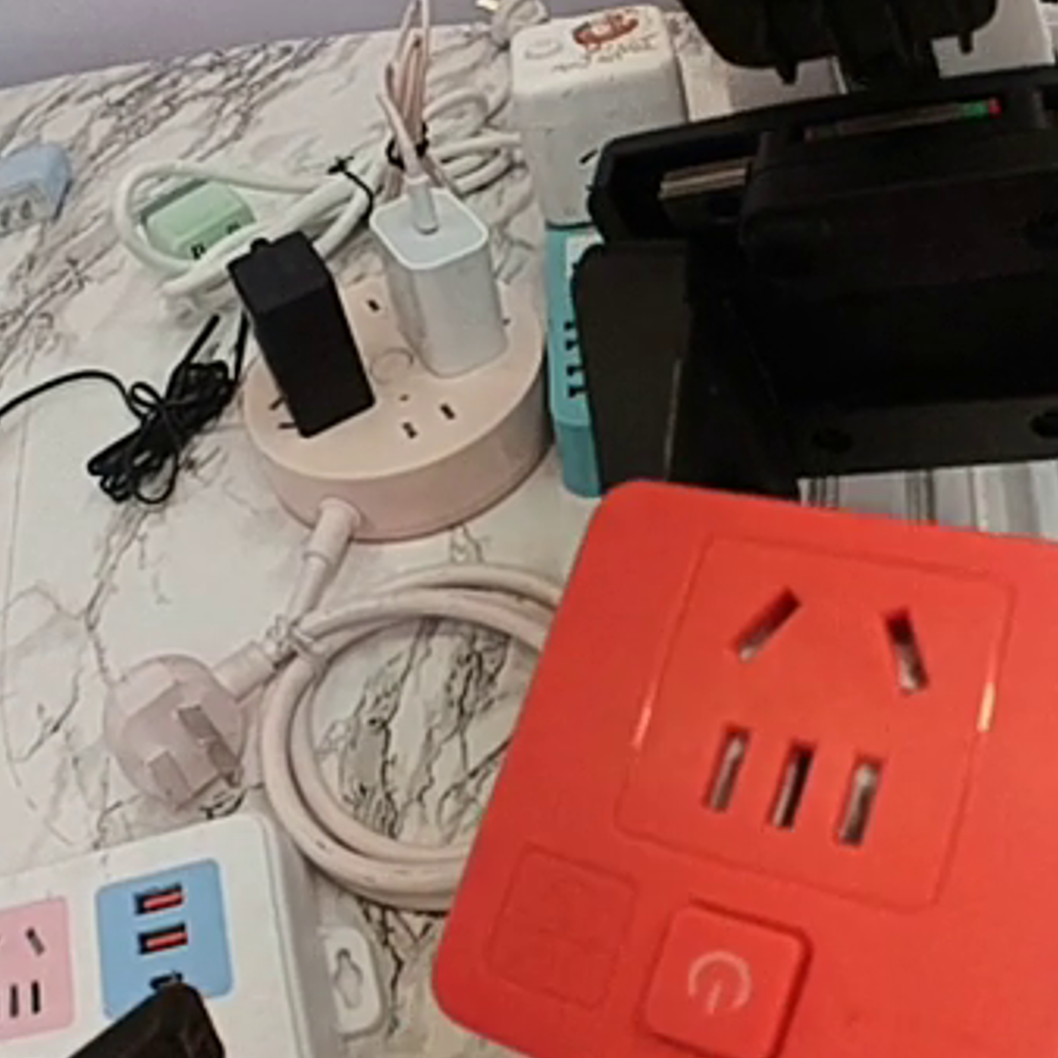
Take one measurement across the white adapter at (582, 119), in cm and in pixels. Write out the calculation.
True size ~ 5.4 cm
Edges: (524, 132), (683, 99)
Size in the image = sqrt((683 - 524)**2 + (132 - 99)**2) = 162 px
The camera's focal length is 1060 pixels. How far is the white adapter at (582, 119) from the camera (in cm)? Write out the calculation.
Depth = focal length * true size / size in the image = 1060 * 5.4 / 162 = 35.3 cm
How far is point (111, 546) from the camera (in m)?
0.326
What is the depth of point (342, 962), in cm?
22.9
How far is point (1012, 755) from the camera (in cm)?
8.6
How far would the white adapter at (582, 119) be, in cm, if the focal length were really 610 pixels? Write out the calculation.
Depth = focal length * true size / size in the image = 610 * 5.4 / 162 = 20.3 cm
